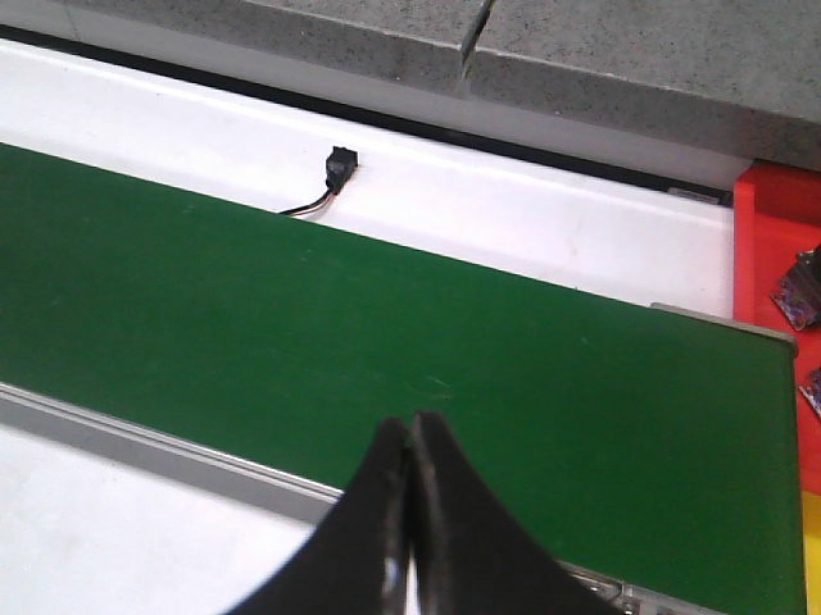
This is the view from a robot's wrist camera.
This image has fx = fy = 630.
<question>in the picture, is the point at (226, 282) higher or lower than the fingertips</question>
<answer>Higher.</answer>
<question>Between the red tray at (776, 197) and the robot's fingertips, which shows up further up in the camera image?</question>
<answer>The red tray at (776, 197).</answer>
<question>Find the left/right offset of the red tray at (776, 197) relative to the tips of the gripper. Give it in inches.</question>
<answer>Right by 10.6 inches.</answer>
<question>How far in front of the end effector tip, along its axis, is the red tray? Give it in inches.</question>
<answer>About 14.0 inches.</answer>
